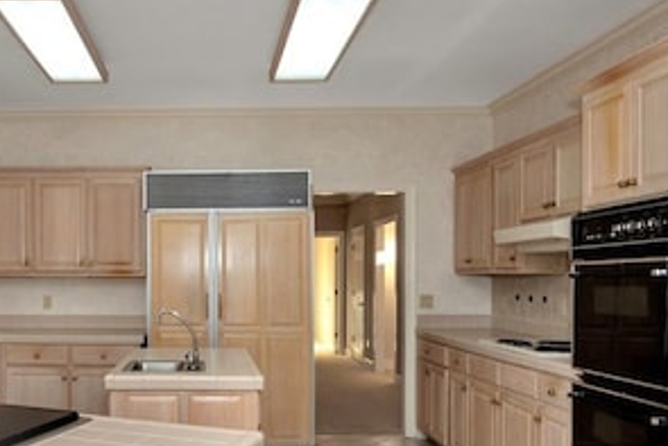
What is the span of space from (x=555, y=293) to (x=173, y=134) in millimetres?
3088

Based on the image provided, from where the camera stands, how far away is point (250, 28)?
3.61 m

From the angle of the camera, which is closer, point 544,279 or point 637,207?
point 637,207

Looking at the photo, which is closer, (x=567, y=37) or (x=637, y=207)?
(x=637, y=207)

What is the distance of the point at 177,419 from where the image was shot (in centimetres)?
251

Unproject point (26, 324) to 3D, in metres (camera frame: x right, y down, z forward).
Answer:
(-2.57, 0.84, 4.66)

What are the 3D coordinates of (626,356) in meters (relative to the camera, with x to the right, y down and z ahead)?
(1.17, 0.58, 2.88)

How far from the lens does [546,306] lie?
4.68m

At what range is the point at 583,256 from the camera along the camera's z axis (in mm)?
3245

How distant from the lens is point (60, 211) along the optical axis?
14.9 feet

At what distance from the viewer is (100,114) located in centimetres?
495

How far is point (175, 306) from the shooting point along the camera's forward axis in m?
4.47

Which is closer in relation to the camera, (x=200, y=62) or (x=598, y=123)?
(x=598, y=123)

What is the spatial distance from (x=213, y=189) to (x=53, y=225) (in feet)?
4.36

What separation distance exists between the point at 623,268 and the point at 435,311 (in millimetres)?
2520

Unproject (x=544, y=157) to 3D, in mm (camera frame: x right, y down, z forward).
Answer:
(1206, -368, 4217)

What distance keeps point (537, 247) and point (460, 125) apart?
71.2 inches

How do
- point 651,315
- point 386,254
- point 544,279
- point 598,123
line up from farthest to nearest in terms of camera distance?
1. point 386,254
2. point 544,279
3. point 598,123
4. point 651,315

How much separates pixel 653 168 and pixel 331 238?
947cm

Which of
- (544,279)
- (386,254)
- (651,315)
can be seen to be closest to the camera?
(651,315)

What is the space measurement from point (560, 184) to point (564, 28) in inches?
35.2

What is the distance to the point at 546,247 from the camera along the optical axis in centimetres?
398

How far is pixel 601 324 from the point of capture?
3.06 meters
